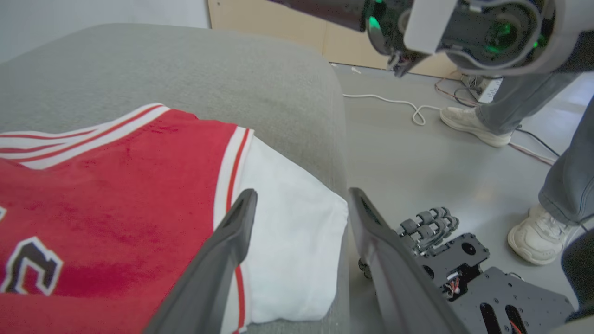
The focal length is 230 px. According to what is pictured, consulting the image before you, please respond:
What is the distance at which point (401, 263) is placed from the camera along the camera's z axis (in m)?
0.063

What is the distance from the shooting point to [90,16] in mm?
563

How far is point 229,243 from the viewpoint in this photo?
77 millimetres

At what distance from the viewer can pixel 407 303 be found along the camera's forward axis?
0.182ft

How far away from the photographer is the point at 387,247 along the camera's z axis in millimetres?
68

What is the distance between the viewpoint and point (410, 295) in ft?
0.183

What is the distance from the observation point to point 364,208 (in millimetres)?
88

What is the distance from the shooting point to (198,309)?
56 mm

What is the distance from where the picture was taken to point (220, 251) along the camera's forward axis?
73 millimetres
